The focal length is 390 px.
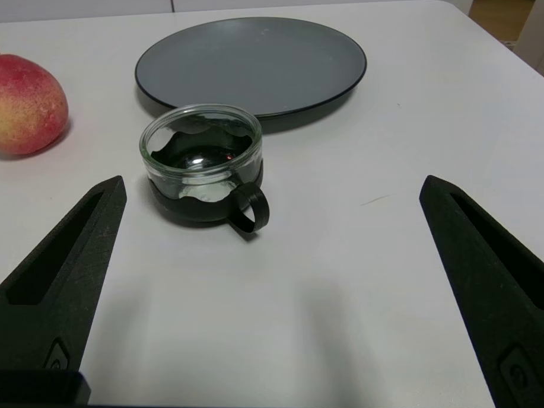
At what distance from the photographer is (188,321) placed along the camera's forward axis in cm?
20.0

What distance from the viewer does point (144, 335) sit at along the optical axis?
0.636 ft

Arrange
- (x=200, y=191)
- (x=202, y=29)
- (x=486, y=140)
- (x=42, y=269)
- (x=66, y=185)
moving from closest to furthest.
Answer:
(x=42, y=269) → (x=200, y=191) → (x=66, y=185) → (x=486, y=140) → (x=202, y=29)

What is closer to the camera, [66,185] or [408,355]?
[408,355]

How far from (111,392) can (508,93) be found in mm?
411

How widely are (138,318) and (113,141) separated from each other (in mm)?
181

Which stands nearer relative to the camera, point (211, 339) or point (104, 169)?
point (211, 339)

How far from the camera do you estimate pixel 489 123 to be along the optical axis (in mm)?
343

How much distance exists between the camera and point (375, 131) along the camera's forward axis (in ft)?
1.087

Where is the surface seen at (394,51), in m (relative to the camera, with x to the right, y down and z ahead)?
(0.141, -0.177, 0.462)

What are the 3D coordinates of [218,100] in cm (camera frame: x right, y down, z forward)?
(-5.1, -9.7, 35.8)

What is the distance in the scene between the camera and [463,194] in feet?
0.382

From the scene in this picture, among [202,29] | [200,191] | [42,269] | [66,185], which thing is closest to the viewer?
[42,269]

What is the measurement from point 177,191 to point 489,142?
0.251m

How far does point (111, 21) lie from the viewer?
0.557m

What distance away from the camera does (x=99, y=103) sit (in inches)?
14.64

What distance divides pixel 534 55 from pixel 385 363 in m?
1.591

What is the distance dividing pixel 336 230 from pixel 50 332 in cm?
19.5

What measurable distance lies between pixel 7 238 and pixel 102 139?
0.119 metres

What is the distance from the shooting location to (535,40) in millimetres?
1395

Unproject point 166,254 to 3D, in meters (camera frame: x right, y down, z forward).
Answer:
(-0.065, 0.031, 0.233)

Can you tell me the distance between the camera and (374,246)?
0.239m

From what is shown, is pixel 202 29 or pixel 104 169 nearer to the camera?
pixel 104 169
